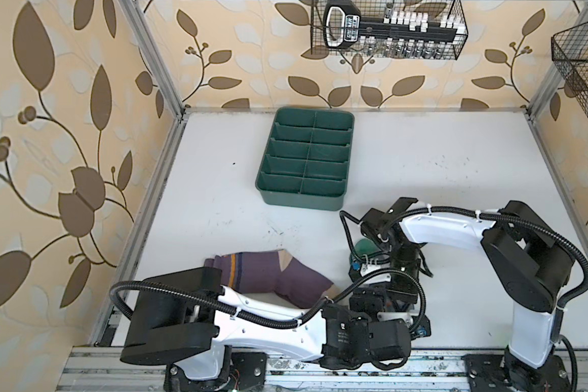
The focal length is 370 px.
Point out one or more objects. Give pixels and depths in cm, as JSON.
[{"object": "black tool in basket", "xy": [345, 26], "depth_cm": 84.7}, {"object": "green divided plastic tray", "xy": [303, 166], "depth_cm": 101.2}]
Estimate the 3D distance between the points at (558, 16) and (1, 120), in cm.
125.3
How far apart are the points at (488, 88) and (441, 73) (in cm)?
17.2
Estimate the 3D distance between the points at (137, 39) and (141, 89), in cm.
13.6
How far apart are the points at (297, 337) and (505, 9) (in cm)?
92.9
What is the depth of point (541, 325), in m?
0.55
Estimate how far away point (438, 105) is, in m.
1.25
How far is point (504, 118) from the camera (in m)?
1.20
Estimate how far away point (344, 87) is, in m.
1.20
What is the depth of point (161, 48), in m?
1.09
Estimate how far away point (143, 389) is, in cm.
73.7
